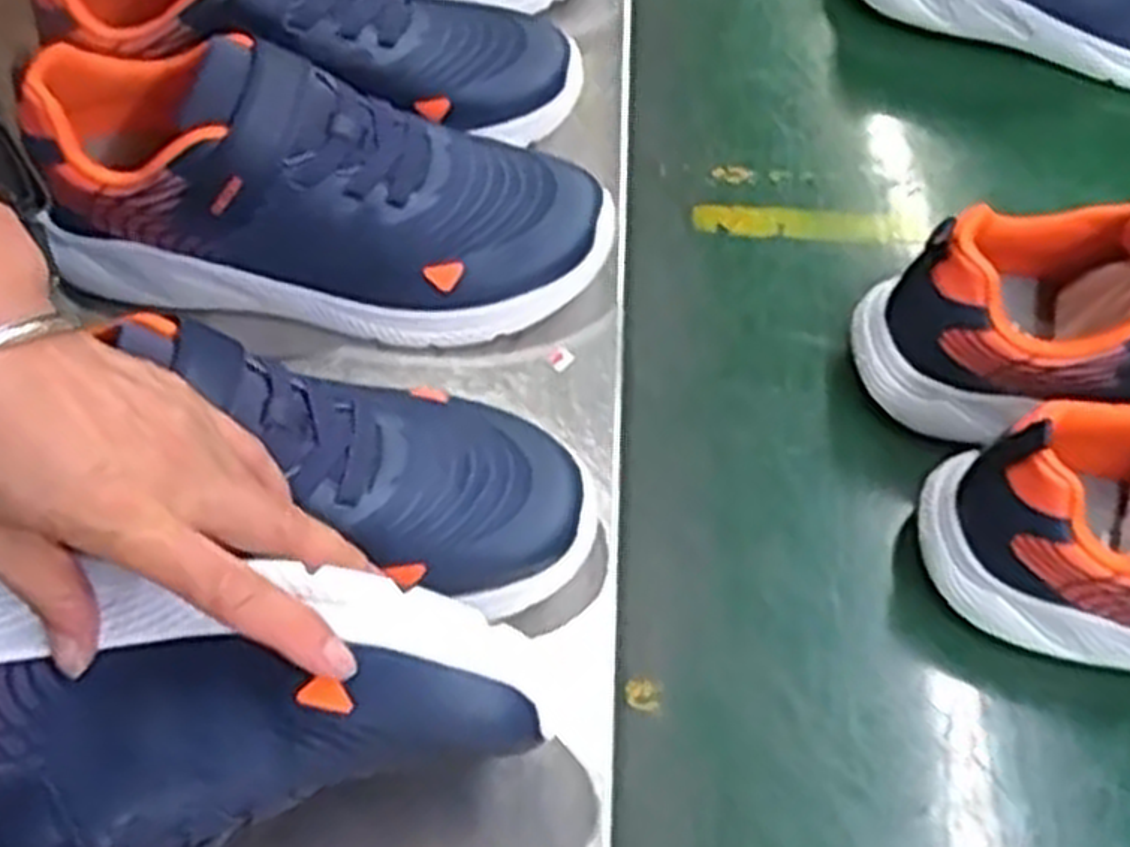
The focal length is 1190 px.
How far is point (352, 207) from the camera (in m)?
0.46
